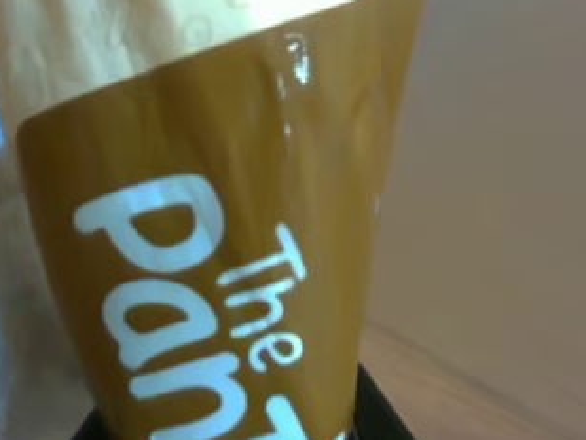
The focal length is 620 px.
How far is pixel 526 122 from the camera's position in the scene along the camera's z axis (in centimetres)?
32.5

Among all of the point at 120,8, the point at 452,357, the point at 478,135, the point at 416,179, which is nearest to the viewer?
the point at 120,8

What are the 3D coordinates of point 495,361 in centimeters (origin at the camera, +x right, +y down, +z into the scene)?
(15.5, 10.8, 49.4)

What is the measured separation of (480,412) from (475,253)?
0.144 meters

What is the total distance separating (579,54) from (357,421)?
0.272m

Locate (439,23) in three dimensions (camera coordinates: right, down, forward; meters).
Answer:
(0.068, -0.093, 0.287)

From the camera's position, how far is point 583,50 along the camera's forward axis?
291 millimetres

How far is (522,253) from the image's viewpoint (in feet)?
1.313

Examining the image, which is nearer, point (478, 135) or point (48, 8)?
point (48, 8)

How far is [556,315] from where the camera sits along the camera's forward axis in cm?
44.3

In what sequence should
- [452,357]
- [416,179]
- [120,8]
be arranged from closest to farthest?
[120,8] < [416,179] < [452,357]

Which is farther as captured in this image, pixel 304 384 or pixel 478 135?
pixel 478 135

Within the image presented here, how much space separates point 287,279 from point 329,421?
18mm

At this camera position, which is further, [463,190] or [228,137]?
[463,190]

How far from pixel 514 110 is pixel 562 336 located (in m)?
0.213

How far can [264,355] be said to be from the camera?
0.064 meters

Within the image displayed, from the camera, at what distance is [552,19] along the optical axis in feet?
0.920

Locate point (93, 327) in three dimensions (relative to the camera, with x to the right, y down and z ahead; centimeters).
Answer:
(-2.0, 1.1, 6.2)

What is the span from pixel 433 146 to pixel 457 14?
81mm

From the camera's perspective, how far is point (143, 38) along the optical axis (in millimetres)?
56

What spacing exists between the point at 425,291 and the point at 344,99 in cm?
39.0

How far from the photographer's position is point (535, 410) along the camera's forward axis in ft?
1.711

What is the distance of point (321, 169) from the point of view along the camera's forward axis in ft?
0.205
